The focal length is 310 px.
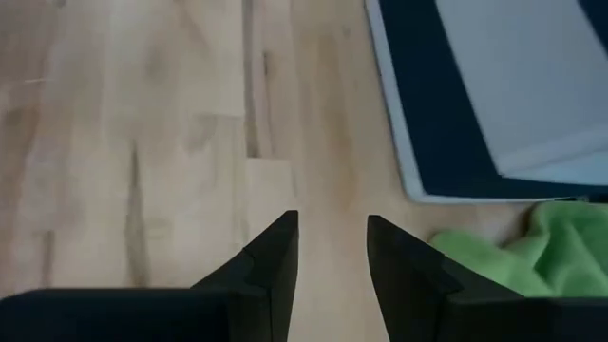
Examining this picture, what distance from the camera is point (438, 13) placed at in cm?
21.9

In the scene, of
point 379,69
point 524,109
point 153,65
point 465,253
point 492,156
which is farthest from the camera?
point 379,69

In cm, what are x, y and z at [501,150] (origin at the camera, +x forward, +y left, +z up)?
(17.9, -11.6, 1.3)

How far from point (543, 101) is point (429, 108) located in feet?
0.274

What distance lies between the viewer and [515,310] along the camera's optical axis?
42mm

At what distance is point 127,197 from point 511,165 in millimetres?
222

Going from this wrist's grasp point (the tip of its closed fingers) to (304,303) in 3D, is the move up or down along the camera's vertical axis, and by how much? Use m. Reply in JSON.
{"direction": "down", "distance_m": 0.066}

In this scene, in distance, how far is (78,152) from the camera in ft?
0.573

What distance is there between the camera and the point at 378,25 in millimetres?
296

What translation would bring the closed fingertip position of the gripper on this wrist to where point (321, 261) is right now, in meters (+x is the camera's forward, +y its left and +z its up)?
(0.103, -0.001, -0.043)

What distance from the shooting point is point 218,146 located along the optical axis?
0.209 meters

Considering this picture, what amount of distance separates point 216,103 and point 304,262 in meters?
0.128

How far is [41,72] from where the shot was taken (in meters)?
0.180

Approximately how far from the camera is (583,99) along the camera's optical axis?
5.43 inches

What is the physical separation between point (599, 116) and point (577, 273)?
0.769ft

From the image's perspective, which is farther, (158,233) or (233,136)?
(233,136)

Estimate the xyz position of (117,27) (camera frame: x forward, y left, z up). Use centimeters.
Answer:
(20.8, 12.8, 9.9)

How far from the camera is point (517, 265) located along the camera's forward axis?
0.864 feet

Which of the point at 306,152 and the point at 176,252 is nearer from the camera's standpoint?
the point at 176,252

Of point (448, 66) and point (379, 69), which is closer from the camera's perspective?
point (448, 66)

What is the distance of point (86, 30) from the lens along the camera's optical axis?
0.199 m

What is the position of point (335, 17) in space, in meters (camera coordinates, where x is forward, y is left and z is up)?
(0.298, -0.031, 0.151)

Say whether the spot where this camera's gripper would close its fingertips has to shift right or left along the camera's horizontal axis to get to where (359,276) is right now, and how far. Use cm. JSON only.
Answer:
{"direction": "right", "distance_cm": 2.9}

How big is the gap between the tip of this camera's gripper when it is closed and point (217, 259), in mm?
105

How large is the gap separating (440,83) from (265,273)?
0.681ft

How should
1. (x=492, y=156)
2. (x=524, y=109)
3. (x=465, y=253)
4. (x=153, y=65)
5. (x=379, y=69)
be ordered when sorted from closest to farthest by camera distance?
(x=524, y=109), (x=492, y=156), (x=153, y=65), (x=465, y=253), (x=379, y=69)

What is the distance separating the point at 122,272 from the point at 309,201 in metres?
0.122
